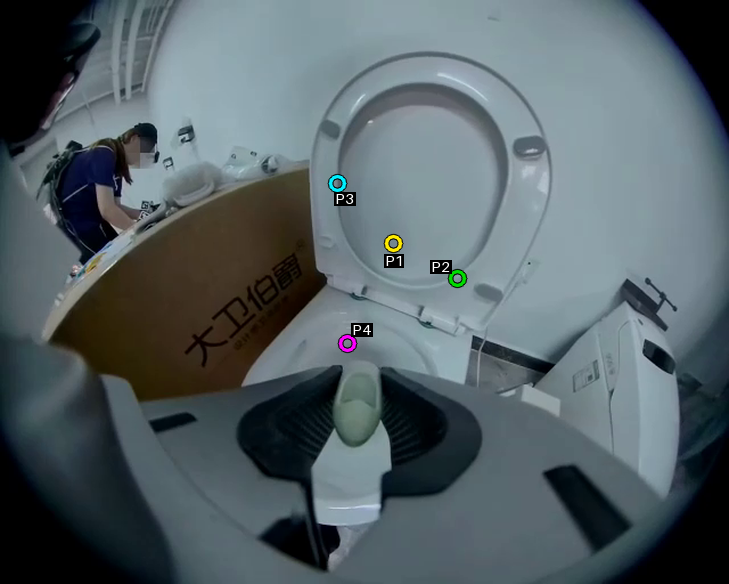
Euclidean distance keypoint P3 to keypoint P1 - 13.8 cm
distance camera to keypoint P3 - 25.6 cm
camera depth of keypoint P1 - 28.7 cm
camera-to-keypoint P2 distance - 24.8 cm
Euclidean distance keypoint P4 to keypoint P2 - 24.2 cm
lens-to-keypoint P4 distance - 34.4 cm
